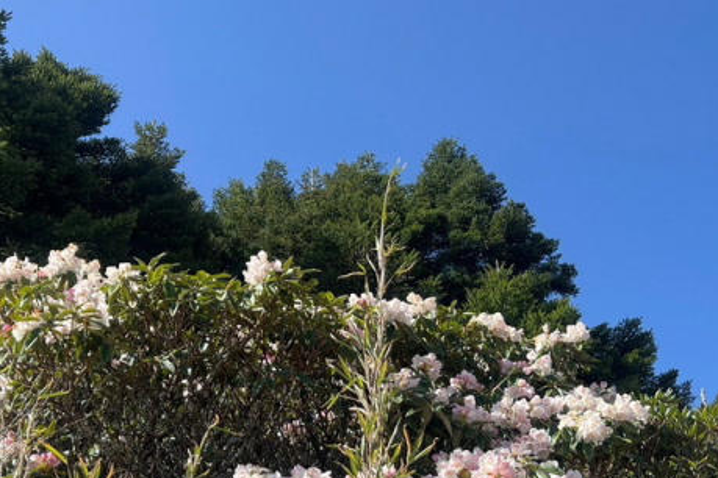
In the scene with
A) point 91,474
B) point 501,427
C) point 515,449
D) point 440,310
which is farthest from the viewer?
point 440,310

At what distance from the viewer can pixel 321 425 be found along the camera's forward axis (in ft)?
11.0

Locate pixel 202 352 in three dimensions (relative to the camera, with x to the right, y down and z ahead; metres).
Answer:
(-0.59, 0.43, 3.07)

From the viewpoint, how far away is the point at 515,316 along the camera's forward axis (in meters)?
12.9

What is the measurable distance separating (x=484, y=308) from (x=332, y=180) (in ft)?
24.2

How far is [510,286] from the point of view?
13.5m

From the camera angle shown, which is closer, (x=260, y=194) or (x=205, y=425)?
(x=205, y=425)

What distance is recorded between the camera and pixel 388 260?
4.48 feet

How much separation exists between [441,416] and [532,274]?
42.1 ft

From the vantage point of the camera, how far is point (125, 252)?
40.2 feet

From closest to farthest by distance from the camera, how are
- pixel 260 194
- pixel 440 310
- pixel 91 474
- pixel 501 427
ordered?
pixel 91 474
pixel 501 427
pixel 440 310
pixel 260 194

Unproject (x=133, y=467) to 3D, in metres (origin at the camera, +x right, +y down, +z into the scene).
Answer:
(-0.85, 0.86, 3.00)

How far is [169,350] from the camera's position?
3053 mm

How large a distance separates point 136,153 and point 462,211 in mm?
6388

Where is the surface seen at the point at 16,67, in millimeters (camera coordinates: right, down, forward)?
(-5887, -2916, 14220)

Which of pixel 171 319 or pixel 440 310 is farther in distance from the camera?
pixel 440 310

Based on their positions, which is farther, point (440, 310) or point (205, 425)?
point (440, 310)

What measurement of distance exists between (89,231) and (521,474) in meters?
10.2

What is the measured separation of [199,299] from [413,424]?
0.96 m

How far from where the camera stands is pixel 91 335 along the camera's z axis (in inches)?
115

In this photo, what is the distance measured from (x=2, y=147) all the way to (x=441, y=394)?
9.56 m

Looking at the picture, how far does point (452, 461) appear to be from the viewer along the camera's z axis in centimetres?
259

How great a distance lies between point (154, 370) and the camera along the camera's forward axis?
10.0 ft
